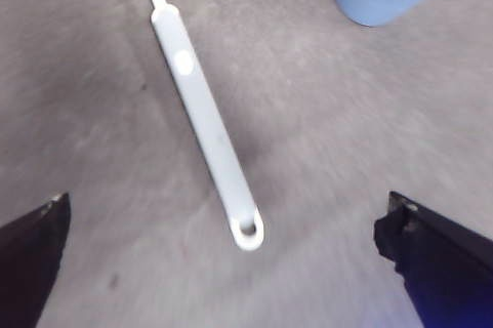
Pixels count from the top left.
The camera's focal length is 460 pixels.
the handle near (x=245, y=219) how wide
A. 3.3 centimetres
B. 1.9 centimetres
B
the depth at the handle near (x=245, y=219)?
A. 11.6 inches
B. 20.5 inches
A
